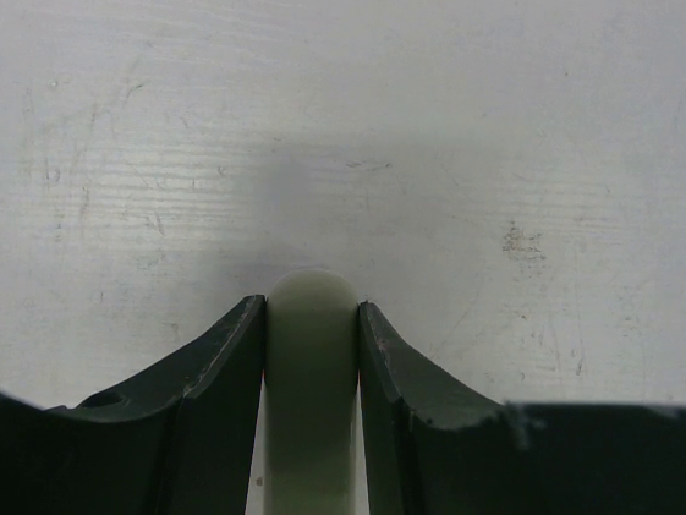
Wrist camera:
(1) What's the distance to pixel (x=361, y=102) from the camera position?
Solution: 0.168 meters
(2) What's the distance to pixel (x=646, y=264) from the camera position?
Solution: 0.193 meters
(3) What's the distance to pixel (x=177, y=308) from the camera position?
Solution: 0.166 meters
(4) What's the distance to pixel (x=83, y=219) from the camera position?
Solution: 0.158 meters
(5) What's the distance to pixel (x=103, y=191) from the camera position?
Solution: 0.158 meters
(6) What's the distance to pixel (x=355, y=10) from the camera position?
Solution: 0.164 meters
